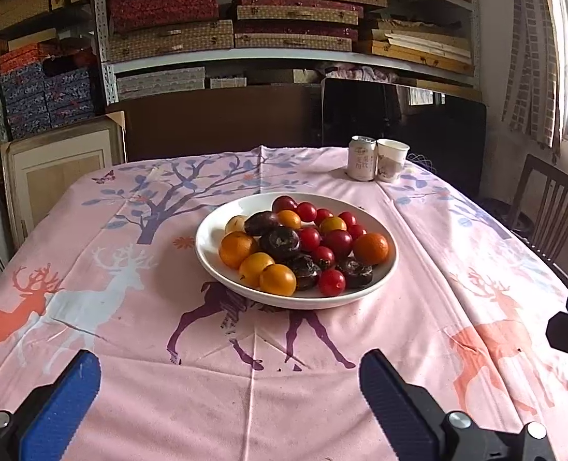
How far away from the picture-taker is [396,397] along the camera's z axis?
83 mm

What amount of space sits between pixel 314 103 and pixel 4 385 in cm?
142.5

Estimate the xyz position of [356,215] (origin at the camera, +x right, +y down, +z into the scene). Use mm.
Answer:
(111, -24, 478)

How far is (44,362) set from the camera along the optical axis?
0.23m

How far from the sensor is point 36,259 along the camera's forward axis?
1.231ft

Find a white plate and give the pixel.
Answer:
(213, 266)

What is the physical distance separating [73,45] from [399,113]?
70.18 inches

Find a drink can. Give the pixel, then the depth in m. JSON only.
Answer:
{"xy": [362, 159], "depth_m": 0.665}

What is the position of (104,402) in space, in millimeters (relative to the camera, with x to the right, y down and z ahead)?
(-147, 144, 207)

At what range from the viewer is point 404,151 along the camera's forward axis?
2.107 feet

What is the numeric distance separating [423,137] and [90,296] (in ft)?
5.00

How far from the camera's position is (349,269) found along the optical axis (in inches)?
13.96

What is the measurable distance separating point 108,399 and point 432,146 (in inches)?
63.73

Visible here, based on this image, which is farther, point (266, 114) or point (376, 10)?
point (376, 10)

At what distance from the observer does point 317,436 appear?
20.5 cm

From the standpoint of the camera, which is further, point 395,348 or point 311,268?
point 311,268

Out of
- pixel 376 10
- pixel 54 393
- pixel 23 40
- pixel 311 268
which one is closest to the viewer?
pixel 54 393

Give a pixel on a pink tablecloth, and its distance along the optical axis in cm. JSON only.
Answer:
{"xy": [244, 442], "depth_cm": 19.8}

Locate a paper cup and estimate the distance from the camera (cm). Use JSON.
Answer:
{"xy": [392, 160], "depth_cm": 66.1}

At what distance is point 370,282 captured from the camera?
35.2cm

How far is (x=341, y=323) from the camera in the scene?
318mm
